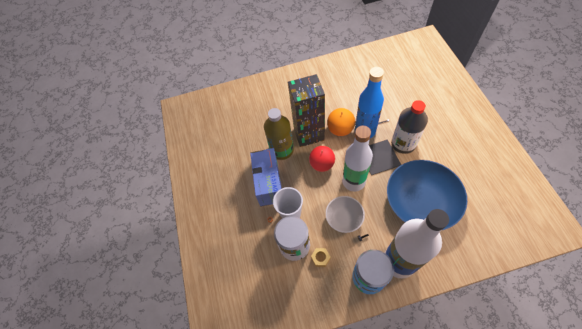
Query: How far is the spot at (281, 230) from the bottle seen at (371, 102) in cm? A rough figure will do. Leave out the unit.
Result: 37
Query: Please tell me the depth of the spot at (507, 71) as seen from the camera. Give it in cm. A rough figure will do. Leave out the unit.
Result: 209
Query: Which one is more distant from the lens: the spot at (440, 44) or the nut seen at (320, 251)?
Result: spot at (440, 44)
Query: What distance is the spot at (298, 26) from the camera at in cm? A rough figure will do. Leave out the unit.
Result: 243
